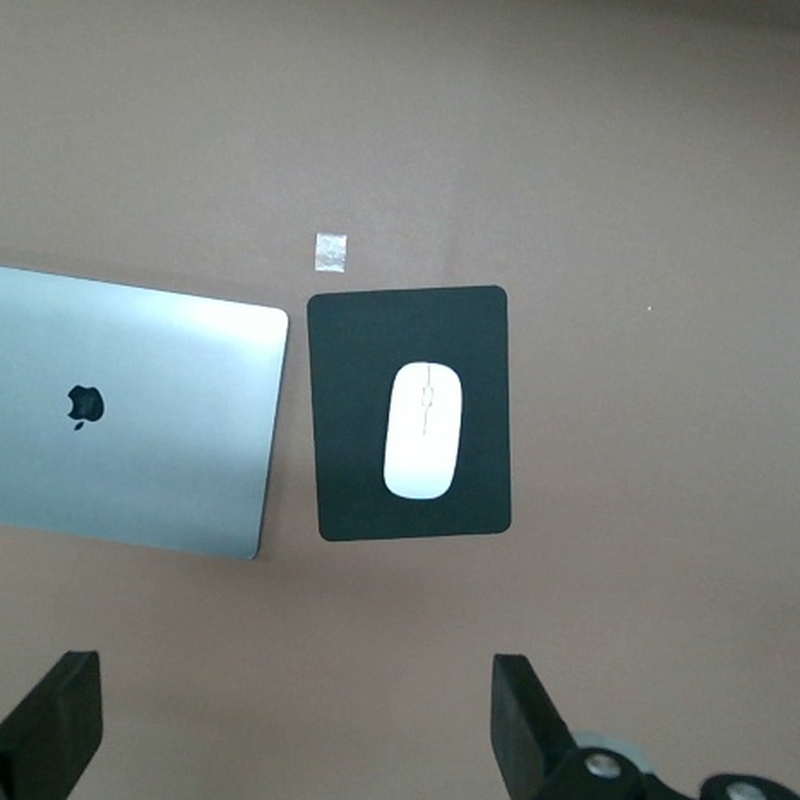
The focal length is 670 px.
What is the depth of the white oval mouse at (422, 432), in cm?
56.2
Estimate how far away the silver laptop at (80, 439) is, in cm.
55.8
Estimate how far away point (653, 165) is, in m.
0.530
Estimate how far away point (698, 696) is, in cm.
58.5
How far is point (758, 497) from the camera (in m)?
0.564
